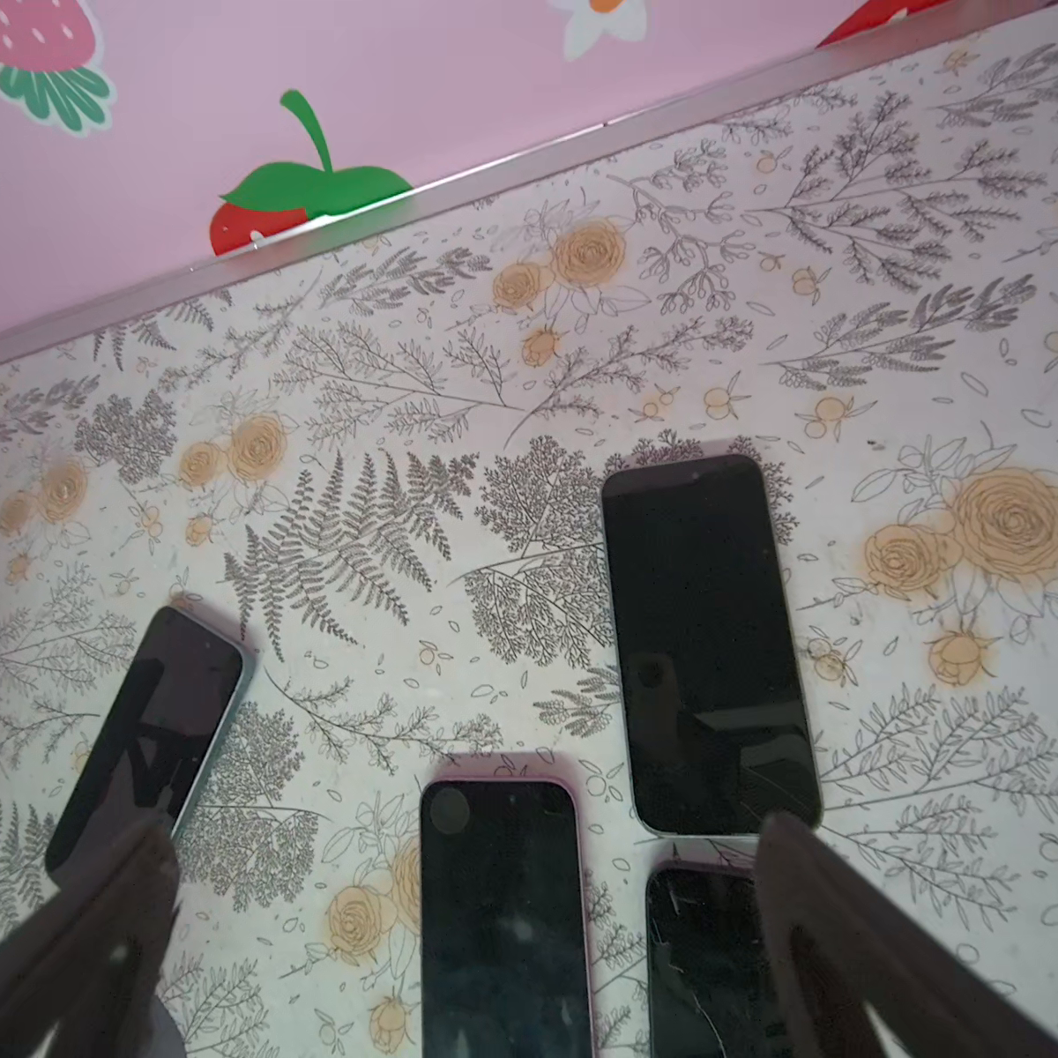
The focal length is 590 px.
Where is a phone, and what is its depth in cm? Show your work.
Position in the image: (507, 1001)
Opposite edges: (422, 920), (583, 918)
Apparent size = sqrt((583 - 422)^2 + (920 - 918)^2) = 161 px
Real size ≈ 6.9 cm
Depth = focal length * real size / apparent size = 590 * 6.9 / 161 = 25.3 cm
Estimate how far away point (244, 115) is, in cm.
33.8
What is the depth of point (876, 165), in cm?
29.1
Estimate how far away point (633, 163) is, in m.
0.331
